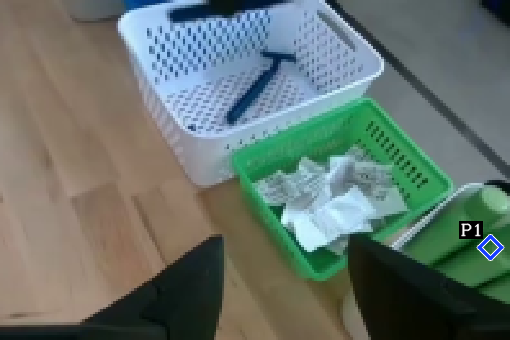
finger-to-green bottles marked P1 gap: 194mm
